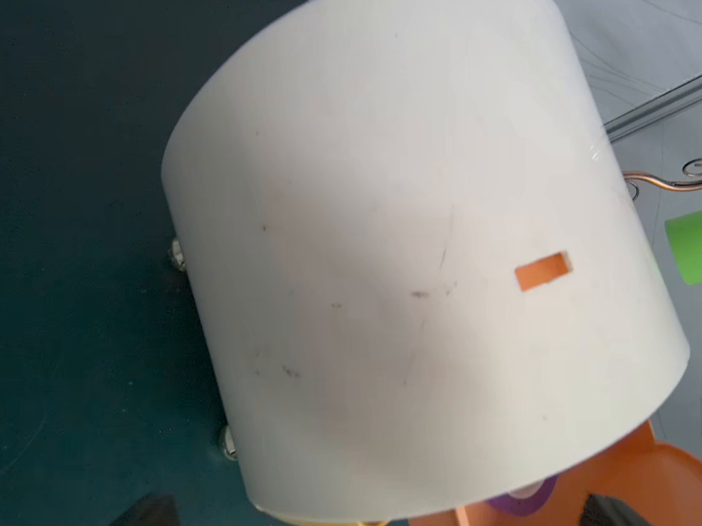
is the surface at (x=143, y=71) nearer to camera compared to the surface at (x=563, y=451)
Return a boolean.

false

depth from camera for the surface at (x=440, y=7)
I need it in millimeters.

Close to 143 mm.

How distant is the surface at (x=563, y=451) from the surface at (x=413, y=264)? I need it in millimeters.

74 mm or so.

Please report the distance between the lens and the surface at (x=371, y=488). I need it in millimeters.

Around 142 mm.

